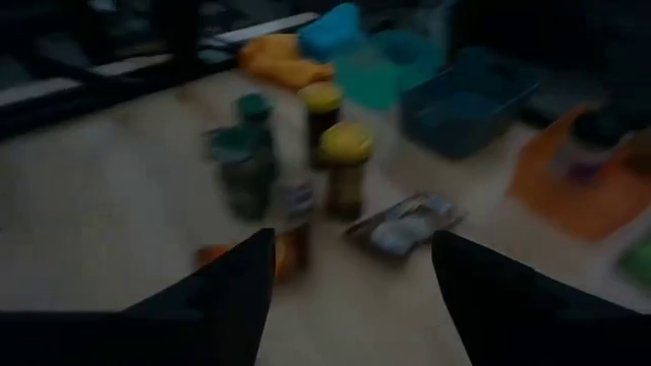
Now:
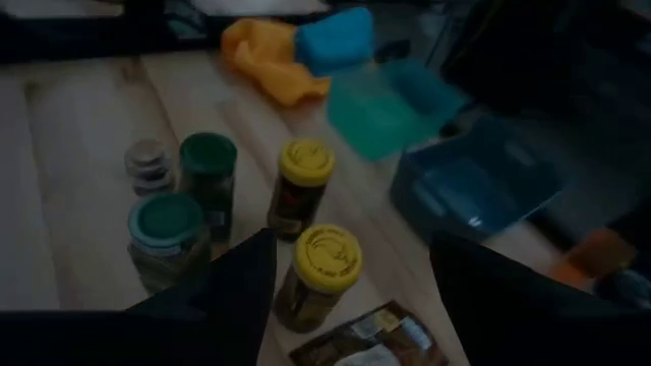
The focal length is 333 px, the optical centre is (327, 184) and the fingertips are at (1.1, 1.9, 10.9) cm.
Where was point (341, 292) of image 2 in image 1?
[362, 161]
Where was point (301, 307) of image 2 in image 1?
[340, 190]
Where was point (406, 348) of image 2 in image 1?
[430, 212]
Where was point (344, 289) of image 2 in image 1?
[365, 157]
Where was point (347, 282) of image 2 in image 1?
[364, 150]
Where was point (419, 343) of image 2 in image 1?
[438, 208]
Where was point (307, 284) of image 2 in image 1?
[337, 159]
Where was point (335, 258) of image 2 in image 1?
[353, 136]
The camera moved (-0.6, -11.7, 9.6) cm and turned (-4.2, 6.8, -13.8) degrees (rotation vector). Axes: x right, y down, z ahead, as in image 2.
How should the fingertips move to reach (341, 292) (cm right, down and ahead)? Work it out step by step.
In image 1: (362, 161)
Lens distortion: small
With the camera's turn undone = (362, 161) rotated by (4.2, -6.8, 13.8) degrees = (330, 141)
Parallax in y = 141 - 292 = -151 px
Pixels from centre = 141 - 184 = -43 px
Depth = (focal length · move down - pixels from centre · move ahead) / parallax = (333 · (-11.7) - (-43) · 9.6) / (-151) = (-3896.1 - (-412.8)) / (-151) = -3483.3 / (-151) = 23.1 cm
Right of the camera = (x - centre x) · depth / focal length = (341 - 327) · 23.1 / 333 = 1.0 cm
Down from the camera = (y - centre y) · depth / focal length = (292 - 184) · 23.1 / 333 = 7.5 cm
From the fingertips = (right, down, depth) - fingertips = (1.0, 7.5, 23.1) - (1.1, 1.9, 10.9) = (-0.1, 5.6, 12.2) cm
Would closing now pinch that exact spot? no
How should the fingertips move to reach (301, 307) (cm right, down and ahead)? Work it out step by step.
In image 1: (340, 190)
Lens distortion: small
With the camera's turn undone = (340, 190) rotated by (4.2, -6.8, 13.8) degrees = (302, 164)
Parallax in y = 164 - 307 = -143 px
Pixels from centre = 164 - 184 = -20 px
Depth = (focal length · move down - pixels from centre · move ahead) / parallax = (333 · (-11.7) - (-20) · 9.6) / (-143) = (-3896.1 - (-192)) / (-143) = -3704.1 / (-143) = 25.9 cm
Right of the camera = (x - centre x) · depth / focal length = (301 - 327) · 25.9 / 333 = -2.0 cm
Down from the camera = (y - centre y) · depth / focal length = (307 - 184) · 25.9 / 333 = 9.6 cm
From the fingertips = (right, down, depth) - fingertips = (-2.0, 9.6, 25.9) - (1.1, 1.9, 10.9) = (-3.1, 7.7, 15.0) cm
Would closing now pinch that exact spot? no
